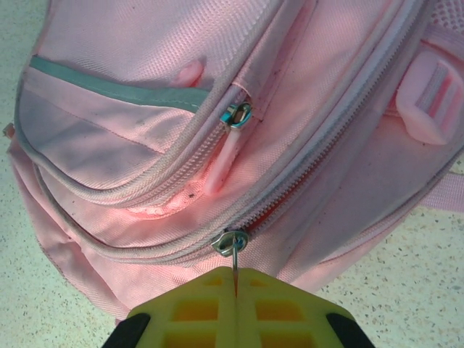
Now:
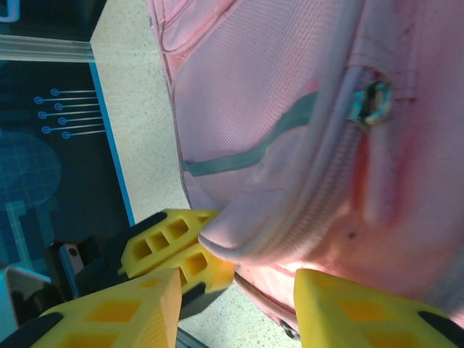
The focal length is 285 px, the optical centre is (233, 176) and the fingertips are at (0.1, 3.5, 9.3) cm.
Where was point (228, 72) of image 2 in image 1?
[137, 4]
